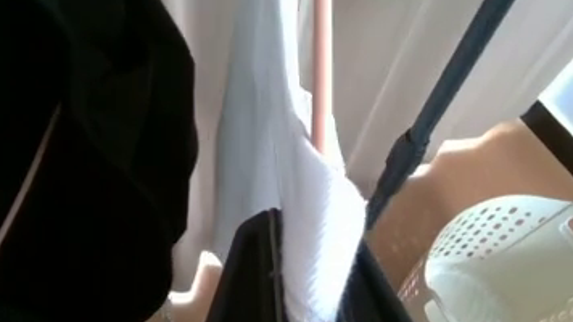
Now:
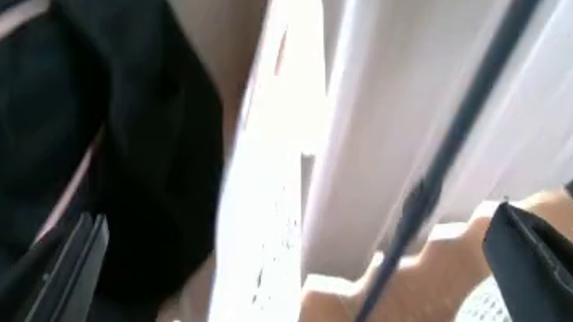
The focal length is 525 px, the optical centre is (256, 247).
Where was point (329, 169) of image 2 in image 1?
hidden
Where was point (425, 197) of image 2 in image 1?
[412, 151]
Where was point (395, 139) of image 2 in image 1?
[363, 79]
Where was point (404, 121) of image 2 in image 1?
[374, 60]
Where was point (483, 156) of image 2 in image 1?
hidden
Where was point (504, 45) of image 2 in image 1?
out of view
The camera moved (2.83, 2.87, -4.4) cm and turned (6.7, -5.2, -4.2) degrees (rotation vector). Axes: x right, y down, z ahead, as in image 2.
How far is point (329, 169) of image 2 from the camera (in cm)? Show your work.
Match in image 1: hidden, so can't triangulate
Depth by eye ≈ 88.0 cm
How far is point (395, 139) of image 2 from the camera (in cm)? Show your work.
Match in image 1: (363, 79)
Lens distortion: small
Without the rotation = (363, 79) rotated by (-6.7, 5.2, 4.2) degrees = (420, 151)
Parallax in x = 420 - 395 = 25 px
Pixels from centre = 420 - 256 = 164 px
Depth = (focal length · move right - pixels from centre · move ahead) / parallax = (525 · 2.83 - 164 · (-4.4)) / 25 = (1485.75 - (-721.6)) / 25 = 2207.35 / 25 = 88.3 cm
